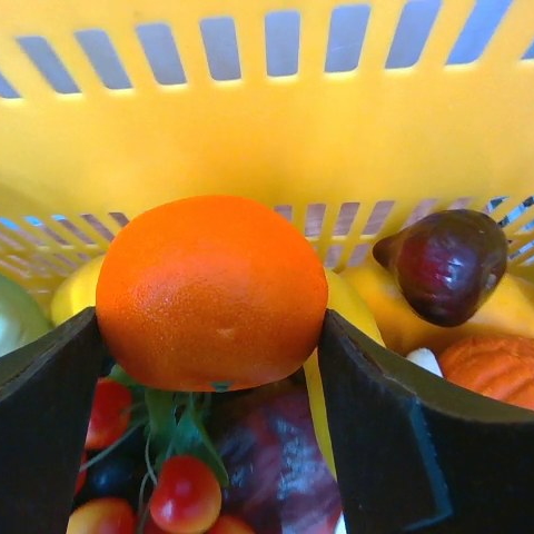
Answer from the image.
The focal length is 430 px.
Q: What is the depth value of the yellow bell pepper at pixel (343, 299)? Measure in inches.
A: 6.9 in
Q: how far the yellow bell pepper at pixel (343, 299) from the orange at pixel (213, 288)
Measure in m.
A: 0.077 m
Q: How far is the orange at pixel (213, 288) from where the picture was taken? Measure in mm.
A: 118 mm
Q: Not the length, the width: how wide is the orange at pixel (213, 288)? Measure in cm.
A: 7.1 cm
